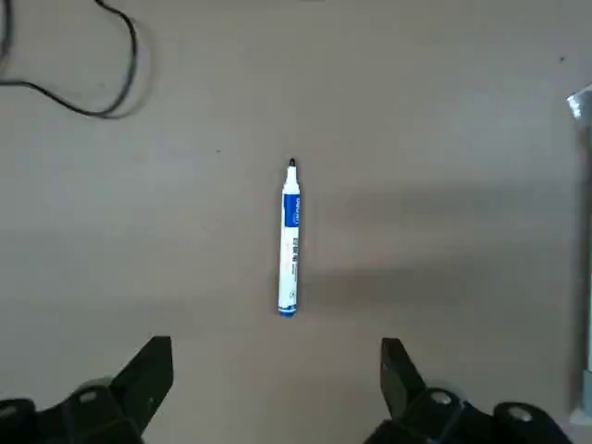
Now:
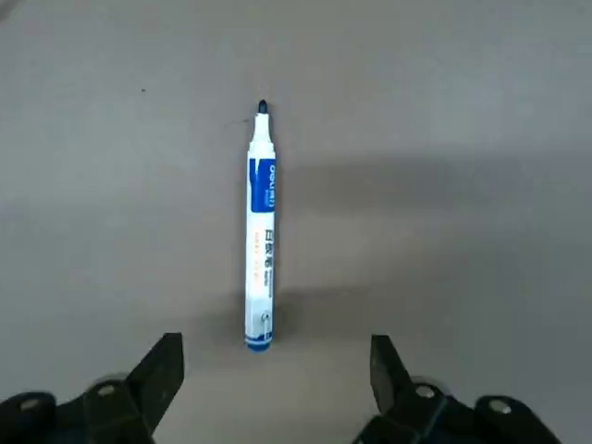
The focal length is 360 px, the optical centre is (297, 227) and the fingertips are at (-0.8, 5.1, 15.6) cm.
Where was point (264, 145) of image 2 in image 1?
[292, 186]
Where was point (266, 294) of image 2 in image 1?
[293, 279]
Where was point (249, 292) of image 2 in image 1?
[281, 277]
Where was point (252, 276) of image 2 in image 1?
[283, 266]
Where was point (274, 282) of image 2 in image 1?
[298, 272]
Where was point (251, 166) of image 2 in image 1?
[284, 198]
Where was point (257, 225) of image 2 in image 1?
[288, 234]
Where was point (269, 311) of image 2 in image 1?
[294, 290]
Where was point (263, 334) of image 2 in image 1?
[290, 305]
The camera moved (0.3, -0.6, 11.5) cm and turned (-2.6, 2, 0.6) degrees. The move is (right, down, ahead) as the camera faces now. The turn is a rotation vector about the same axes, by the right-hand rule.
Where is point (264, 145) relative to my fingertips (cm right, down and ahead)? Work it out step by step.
Same point in image 1: (292, 186)
Lens distortion: small, but the point shifts too little to triangulate reliably
Estimated depth ~ 18.6 cm
Right of the camera = (x - centre x) * depth / focal length = (264 - 297) * 18.6 / 360 = -1.7 cm
Down from the camera = (y - centre y) * depth / focal length = (145 - 227) * 18.6 / 360 = -4.2 cm
Offset = (right, down, depth) - fingertips = (-1.7, -4.2, 18.6) - (-0.8, 5.1, 15.6) = (-0.9, -9.3, 3.0) cm
Between the fingers? no
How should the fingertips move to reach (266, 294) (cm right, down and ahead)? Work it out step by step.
Same point in image 1: (293, 279)
Lens distortion: small
Without the rotation = (293, 279) rotated by (2.6, -2, -0.6) degrees = (281, 263)
Disparity in y = 263 - 294 = -31 px
Pixels from centre = 263 - 227 = 36 px
Depth = (focal length * move down - pixels from centre * move ahead) / disparity = (360 * (-0.6) - 36 * 11.5) / (-31) = (-216 - 414) / (-31) = -630 / (-31) = 20.3 cm
Right of the camera = (x - centre x) * depth / focal length = (266 - 297) * 20.3 / 360 = -1.7 cm
Down from the camera = (y - centre y) * depth / focal length = (294 - 227) * 20.3 / 360 = 3.8 cm
Offset = (right, down, depth) - fingertips = (-1.7, 3.8, 20.3) - (-0.8, 5.1, 15.6) = (-0.9, -1.3, 4.7) cm
Between the fingers? no
